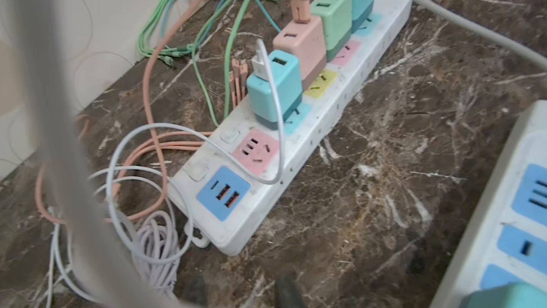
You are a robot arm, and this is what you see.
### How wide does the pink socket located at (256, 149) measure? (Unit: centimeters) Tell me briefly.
To fit around the pink socket located at (256, 149), the fingers should spread 3.2 centimetres.

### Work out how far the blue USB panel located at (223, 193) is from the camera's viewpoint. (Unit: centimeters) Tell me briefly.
The depth of the blue USB panel located at (223, 193) is 20.1 centimetres.

